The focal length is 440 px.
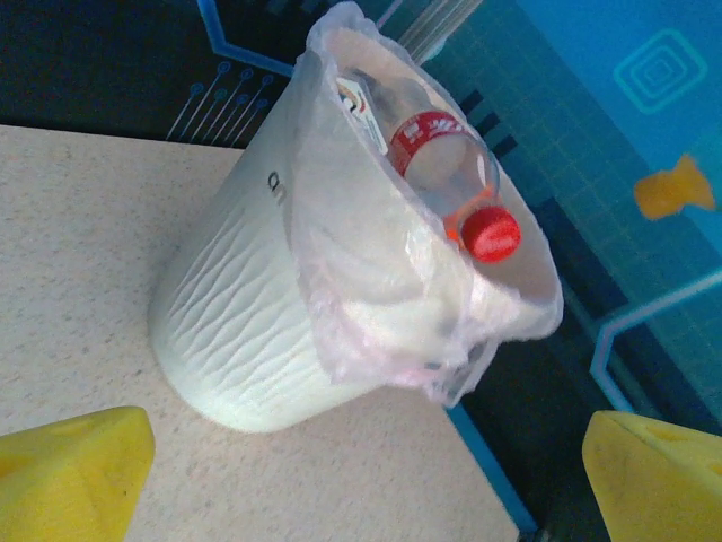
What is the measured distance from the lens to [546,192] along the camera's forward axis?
61.4 centimetres

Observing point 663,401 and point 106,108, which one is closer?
point 106,108

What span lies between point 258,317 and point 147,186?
0.989 ft

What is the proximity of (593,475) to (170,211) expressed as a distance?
518mm

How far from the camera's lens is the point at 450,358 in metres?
0.260

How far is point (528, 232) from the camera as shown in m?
0.385

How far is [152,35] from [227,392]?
1.190 ft

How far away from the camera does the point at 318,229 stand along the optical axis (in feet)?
0.819

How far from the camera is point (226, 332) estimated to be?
1.081ft

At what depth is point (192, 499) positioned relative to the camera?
1.187 ft

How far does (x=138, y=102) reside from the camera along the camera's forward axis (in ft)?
1.651

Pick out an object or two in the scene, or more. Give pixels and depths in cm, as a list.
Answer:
- bin [247,326]: 31.5 cm

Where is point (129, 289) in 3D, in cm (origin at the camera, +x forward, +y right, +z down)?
(42.6, -22.6, 1.9)

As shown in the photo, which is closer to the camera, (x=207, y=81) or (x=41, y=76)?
(x=41, y=76)

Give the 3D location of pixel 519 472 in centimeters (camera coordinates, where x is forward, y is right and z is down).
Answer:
(69.9, 25.4, 32.4)

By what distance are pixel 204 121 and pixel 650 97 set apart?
571mm

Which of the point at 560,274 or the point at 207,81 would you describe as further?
the point at 560,274

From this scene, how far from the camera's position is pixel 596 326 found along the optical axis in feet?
1.985
